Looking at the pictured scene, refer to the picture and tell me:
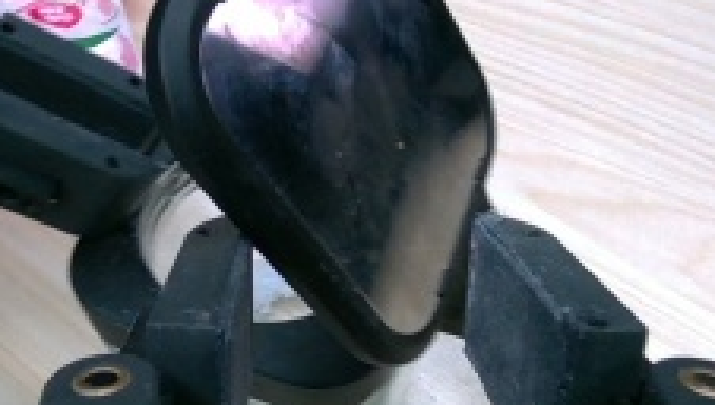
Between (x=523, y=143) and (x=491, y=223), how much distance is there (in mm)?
194

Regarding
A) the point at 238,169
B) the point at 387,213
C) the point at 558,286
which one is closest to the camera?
the point at 558,286

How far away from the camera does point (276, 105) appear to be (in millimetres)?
110

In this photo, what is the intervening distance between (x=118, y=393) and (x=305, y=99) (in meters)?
0.065

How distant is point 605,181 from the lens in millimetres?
274

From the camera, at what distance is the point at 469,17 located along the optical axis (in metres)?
0.341

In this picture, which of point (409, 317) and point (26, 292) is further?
point (26, 292)

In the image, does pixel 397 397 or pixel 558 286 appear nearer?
pixel 558 286

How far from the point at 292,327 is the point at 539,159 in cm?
16.8

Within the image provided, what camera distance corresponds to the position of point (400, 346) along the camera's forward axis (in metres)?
0.129

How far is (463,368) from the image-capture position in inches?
8.66

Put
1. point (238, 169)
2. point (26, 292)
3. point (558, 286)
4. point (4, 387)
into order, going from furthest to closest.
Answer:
point (26, 292) > point (4, 387) > point (238, 169) > point (558, 286)

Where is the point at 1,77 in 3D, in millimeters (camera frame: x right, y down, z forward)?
(-74, -26, 137)

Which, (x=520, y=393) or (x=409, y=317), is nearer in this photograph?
(x=520, y=393)

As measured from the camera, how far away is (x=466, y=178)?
0.506 feet

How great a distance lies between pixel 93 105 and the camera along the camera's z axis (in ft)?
0.475

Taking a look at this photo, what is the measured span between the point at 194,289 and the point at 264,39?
0.048m

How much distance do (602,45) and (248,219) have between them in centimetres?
27.5

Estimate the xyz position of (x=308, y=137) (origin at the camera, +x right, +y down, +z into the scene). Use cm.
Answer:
(-0.8, -1.1, 11.5)

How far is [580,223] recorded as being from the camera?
26.0 cm

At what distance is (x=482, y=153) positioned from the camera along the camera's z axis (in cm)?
16.1

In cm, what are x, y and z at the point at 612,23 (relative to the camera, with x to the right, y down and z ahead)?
(12.0, -8.5, 34.0)

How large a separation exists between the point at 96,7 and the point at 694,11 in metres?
0.278
